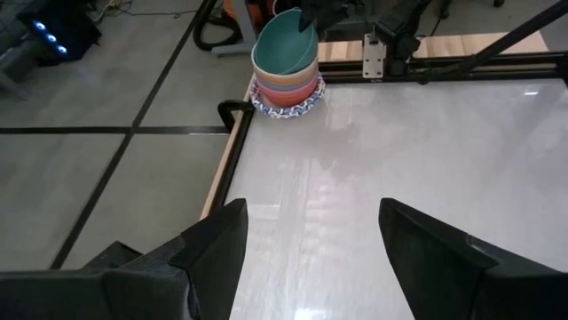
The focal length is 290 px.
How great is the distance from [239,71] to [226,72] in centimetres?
11.2

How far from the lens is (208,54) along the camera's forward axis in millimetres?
2620

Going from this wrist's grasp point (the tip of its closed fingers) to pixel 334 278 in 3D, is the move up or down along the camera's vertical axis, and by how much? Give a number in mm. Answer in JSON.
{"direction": "down", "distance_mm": 181}

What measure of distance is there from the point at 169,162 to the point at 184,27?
1.843 metres

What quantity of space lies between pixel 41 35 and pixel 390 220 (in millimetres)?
3880

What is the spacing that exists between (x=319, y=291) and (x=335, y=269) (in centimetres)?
4.5

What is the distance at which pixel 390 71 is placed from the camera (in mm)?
727

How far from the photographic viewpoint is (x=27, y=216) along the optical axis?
191.8 cm

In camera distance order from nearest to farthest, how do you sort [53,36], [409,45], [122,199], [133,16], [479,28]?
[409,45], [122,199], [479,28], [53,36], [133,16]

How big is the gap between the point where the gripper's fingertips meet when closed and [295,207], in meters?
0.486

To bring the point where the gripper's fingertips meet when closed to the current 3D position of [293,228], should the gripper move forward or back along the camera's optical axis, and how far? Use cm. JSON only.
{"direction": "forward", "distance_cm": 45.4}

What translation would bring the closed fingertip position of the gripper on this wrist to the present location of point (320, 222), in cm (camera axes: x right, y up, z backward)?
(5.6, -9.7, -45.0)

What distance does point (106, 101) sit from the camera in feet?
8.258

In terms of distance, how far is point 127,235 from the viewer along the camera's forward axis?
167.3 centimetres

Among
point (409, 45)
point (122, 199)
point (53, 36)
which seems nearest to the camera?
point (409, 45)

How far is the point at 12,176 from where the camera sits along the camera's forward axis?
218.3 centimetres

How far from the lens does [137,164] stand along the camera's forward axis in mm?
1990

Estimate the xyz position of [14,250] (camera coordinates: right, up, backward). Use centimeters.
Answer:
(-169.9, -54.6, -177.8)

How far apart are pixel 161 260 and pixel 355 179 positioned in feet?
1.857

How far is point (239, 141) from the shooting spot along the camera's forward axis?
717mm

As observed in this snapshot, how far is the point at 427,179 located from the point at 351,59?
413 mm

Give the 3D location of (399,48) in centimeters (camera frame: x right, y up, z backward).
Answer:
(25.8, 26.1, -65.3)

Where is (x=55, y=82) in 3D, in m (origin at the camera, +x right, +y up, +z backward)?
(-2.361, 0.820, -2.901)

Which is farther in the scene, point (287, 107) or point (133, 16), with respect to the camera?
point (133, 16)

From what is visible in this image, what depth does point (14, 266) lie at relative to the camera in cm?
170.8

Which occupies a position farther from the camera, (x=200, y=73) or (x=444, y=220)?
(x=200, y=73)

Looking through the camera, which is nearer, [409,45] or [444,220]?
[444,220]
